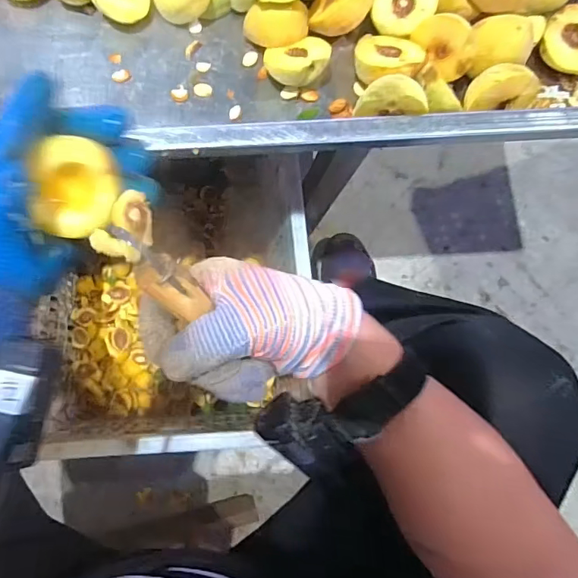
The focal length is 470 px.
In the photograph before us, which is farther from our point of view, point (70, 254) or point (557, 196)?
point (557, 196)

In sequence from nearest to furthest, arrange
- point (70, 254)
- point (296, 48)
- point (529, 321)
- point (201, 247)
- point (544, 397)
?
point (70, 254) → point (544, 397) → point (296, 48) → point (201, 247) → point (529, 321)

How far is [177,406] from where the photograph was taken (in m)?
0.72

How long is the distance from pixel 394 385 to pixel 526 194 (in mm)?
771

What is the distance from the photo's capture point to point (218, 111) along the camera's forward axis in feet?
1.41

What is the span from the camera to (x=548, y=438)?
360mm

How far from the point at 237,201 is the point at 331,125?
42.6 centimetres

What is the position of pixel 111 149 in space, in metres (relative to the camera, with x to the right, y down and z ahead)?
(-0.105, -0.082, 0.257)

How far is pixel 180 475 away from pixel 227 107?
1.872ft

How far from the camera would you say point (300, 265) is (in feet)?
1.80

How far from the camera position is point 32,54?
0.41m

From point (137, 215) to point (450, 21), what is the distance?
0.34m

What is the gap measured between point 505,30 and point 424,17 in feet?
0.23

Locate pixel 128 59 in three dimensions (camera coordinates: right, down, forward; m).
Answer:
(-0.156, -0.222, 0.424)

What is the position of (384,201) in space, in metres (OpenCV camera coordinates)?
(0.155, -0.154, 0.841)

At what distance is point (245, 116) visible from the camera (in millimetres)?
434

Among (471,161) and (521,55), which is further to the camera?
(471,161)

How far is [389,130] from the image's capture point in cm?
39.4

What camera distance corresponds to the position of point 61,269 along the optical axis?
0.891 ft

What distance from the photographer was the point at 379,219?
33.27 inches

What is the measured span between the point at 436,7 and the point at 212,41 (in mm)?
210

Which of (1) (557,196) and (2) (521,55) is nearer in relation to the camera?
(2) (521,55)

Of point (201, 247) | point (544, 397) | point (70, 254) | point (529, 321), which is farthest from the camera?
point (529, 321)
